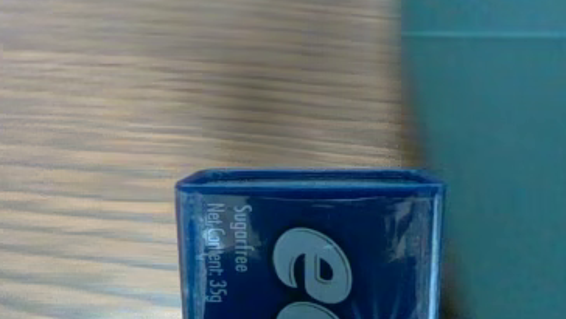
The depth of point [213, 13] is 25.8 cm.
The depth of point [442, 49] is 25.6 cm.
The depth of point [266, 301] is 6.6 cm.
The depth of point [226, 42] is 25.6 cm.
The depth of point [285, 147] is 24.8 cm.
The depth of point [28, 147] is 24.1 cm.
